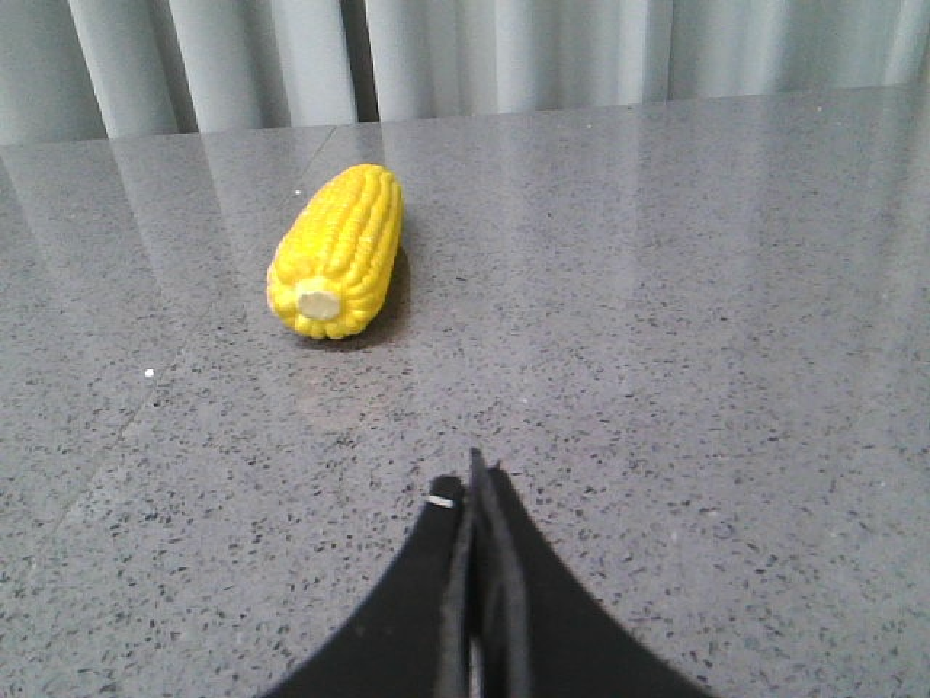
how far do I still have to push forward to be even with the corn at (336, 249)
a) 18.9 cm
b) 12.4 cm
a
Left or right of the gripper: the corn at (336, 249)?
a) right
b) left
b
